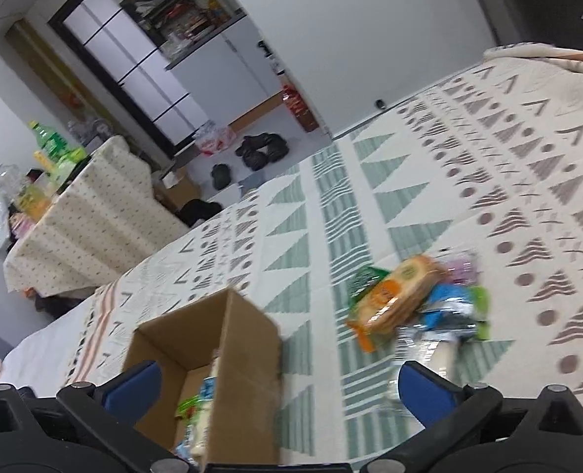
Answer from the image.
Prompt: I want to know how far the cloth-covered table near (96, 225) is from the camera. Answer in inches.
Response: ~36in

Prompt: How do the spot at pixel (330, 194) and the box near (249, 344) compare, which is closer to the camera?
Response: the box near (249, 344)

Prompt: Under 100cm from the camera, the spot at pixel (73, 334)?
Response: yes

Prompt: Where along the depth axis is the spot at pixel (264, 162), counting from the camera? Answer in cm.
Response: ~194cm

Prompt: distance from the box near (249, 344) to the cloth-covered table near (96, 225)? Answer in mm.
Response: ~780mm

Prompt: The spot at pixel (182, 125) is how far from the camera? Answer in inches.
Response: ~125in

